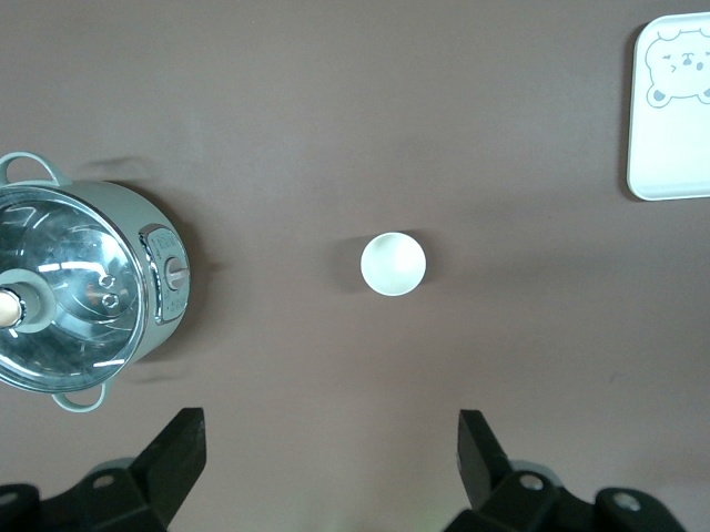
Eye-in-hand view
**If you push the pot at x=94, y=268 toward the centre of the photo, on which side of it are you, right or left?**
Left.

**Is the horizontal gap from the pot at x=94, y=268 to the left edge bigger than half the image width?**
No.

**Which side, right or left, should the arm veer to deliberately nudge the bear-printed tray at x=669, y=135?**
Right.

